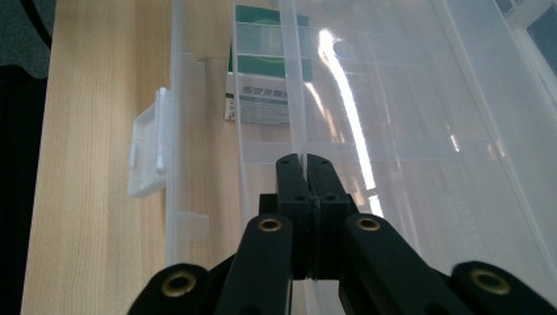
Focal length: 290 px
### between the carton located at [259, 92] and the point at [29, 108] which is further from camera
Options: the point at [29, 108] | the carton located at [259, 92]
the point at [29, 108]

### distance camera the point at [80, 117]
Options: 11.0 inches | 7.0 inches | 4.4 inches | 2.8 inches
11.0 inches

### what's the real distance the point at [29, 108] to the carton located at [259, 92]
Options: 11.2 inches | 20.0 inches | 63.9 inches | 35.7 inches
11.2 inches

### For this image, is the point at [20, 214] less than 5 inches away from the camera?
Options: Yes | No
No

### quick check: the point at [174, 239] or the point at [344, 87] closer to cam?
Options: the point at [174, 239] | the point at [344, 87]
the point at [174, 239]

